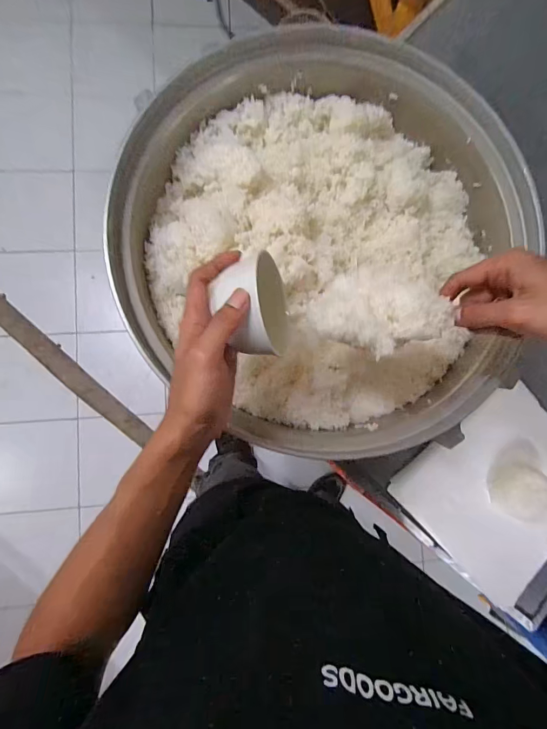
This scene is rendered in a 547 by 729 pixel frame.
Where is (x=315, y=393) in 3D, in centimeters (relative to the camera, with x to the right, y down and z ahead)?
(4.7, 3.3, 43.3)

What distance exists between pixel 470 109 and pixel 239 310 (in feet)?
1.273

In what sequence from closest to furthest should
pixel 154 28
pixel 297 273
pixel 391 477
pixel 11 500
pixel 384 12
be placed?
pixel 297 273 < pixel 391 477 < pixel 384 12 < pixel 11 500 < pixel 154 28

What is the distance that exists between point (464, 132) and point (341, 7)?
4.703 ft

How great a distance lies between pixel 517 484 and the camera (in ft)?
1.902

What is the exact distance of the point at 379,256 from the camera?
19.08 inches

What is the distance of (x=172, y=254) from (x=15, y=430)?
3.952 feet

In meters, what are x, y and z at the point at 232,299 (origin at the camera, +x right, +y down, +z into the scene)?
(-0.031, -0.049, 0.289)

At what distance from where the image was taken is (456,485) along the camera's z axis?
59.8cm

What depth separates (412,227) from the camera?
1.537 feet

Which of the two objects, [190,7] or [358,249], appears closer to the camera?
[358,249]

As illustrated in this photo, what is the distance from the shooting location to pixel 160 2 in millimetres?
1482

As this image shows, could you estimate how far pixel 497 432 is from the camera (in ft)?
1.965

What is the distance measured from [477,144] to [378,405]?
33.1 cm

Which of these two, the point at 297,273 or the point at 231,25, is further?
the point at 231,25

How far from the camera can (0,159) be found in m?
1.392

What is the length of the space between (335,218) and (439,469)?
412 millimetres

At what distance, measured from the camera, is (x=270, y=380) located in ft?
1.428

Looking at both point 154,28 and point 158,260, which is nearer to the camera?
point 158,260

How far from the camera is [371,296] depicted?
319 mm

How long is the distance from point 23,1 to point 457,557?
2161mm

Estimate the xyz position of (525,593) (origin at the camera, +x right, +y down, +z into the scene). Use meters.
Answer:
(0.392, 0.356, 0.593)

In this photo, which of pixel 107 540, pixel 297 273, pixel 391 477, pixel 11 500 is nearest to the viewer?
pixel 107 540
